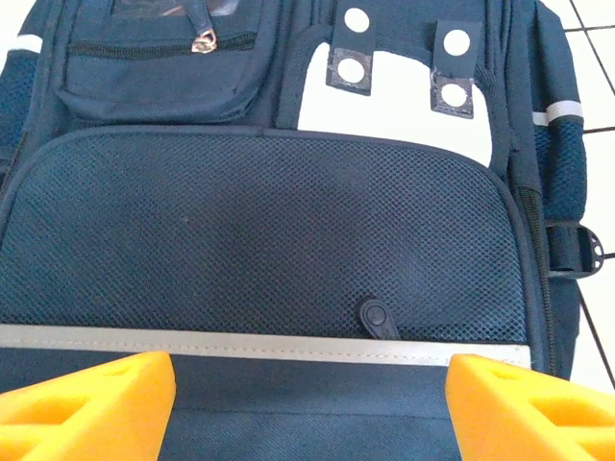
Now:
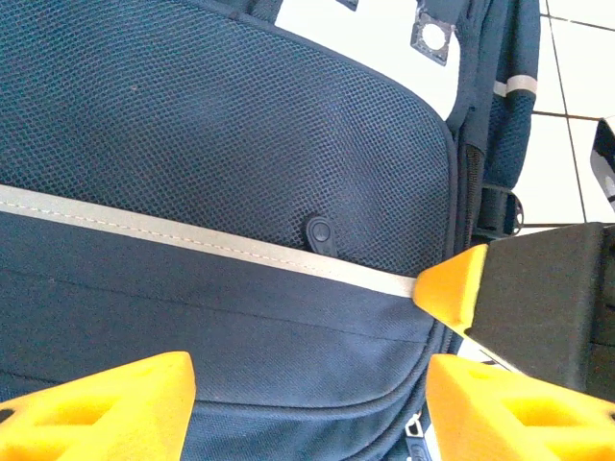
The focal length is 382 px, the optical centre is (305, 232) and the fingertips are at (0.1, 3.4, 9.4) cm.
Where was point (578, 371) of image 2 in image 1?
out of view
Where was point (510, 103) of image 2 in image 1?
[555, 131]
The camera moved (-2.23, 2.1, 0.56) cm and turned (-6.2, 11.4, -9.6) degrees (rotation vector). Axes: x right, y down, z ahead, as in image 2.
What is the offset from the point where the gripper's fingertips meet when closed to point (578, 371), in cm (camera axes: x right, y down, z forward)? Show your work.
Match in image 1: out of view, so can't triangulate
Estimated depth ~ 11.4 cm
Right of the camera ~ 8.3 cm
Down from the camera ~ 4.2 cm
From the fingertips = (right, down, depth) - fingertips = (8.3, 4.2, 11.4) - (0.1, 3.4, 9.4) = (8.2, 0.8, 2.0) cm
Is that point where the fingertips would close? no
